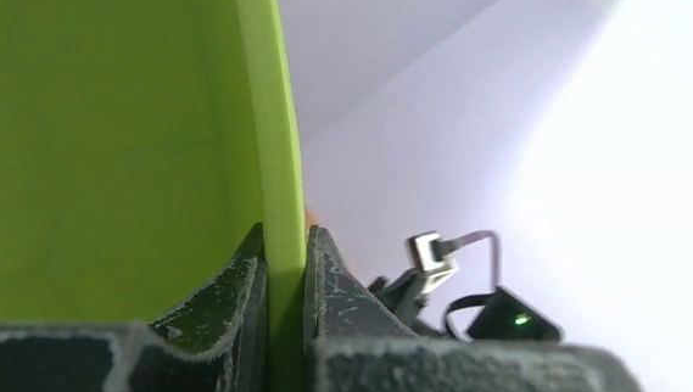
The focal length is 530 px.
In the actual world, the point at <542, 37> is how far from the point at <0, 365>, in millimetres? 1001 millimetres
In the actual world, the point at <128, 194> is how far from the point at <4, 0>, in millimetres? 70 millimetres
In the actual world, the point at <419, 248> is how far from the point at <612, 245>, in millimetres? 466 millimetres
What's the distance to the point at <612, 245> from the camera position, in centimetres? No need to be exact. 84 centimetres
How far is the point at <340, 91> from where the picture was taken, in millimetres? 891 millimetres
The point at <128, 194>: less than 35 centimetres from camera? Yep
